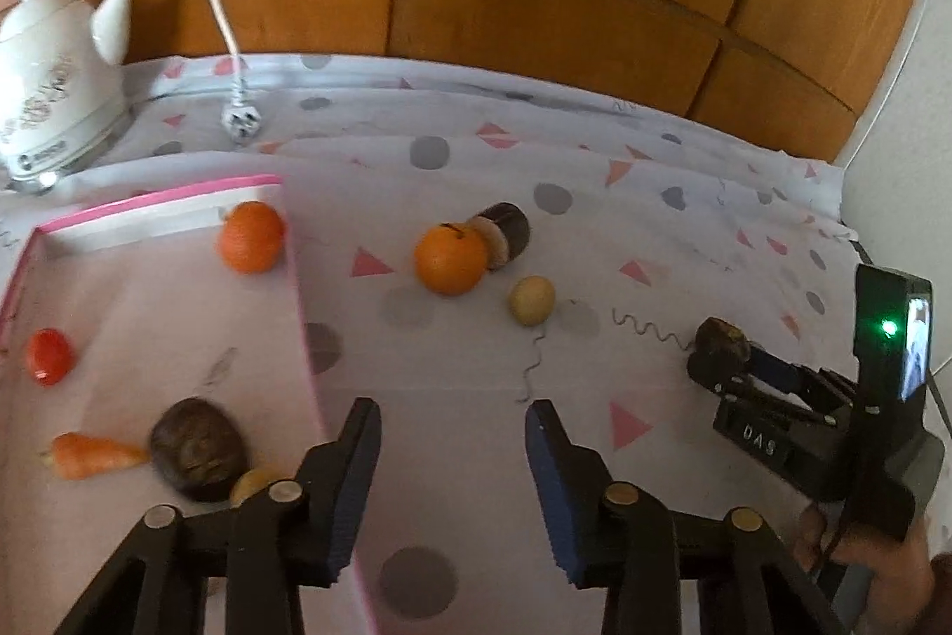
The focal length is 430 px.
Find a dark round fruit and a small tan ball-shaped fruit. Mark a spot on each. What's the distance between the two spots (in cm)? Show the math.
Dark round fruit: pixel (199, 454), depth ≈ 13.4 cm
Small tan ball-shaped fruit: pixel (534, 295), depth ≈ 23.2 cm
Difference in the image plane ≈ 15.2 cm
Depth difference = 23.2 - 13.4 = 9.8 cm
Total distance = √(difference in the image plane² + depth difference²) = √(15.2² + 9.8²) = 18.1 cm
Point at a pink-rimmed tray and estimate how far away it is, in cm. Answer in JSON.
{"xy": [160, 324], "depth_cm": 19.0}
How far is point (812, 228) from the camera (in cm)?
40.8
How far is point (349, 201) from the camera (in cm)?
27.5
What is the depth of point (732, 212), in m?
0.374
